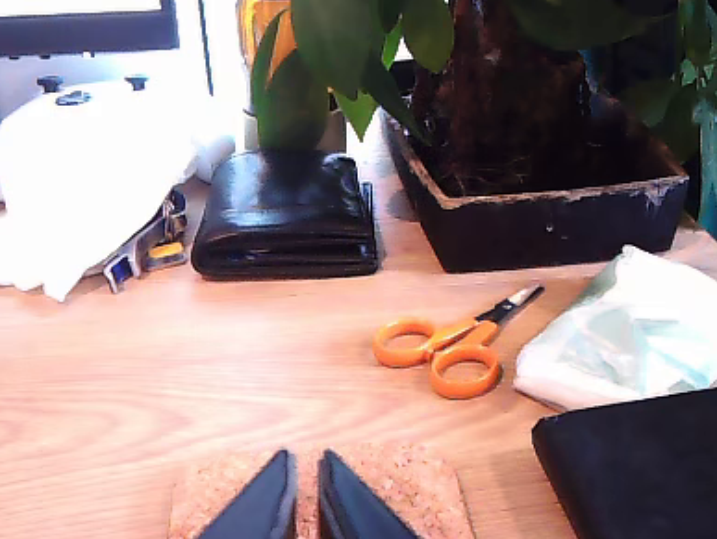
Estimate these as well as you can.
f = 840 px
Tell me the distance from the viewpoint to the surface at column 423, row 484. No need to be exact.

0.29 meters from the camera.

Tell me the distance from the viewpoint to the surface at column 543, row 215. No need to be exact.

0.40 meters from the camera.

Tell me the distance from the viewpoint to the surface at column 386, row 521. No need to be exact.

0.10 meters from the camera.

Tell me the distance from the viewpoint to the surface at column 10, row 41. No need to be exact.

0.39 meters from the camera.

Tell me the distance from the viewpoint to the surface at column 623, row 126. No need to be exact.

0.48 meters from the camera.

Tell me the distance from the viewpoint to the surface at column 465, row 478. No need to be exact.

0.30 meters from the camera.

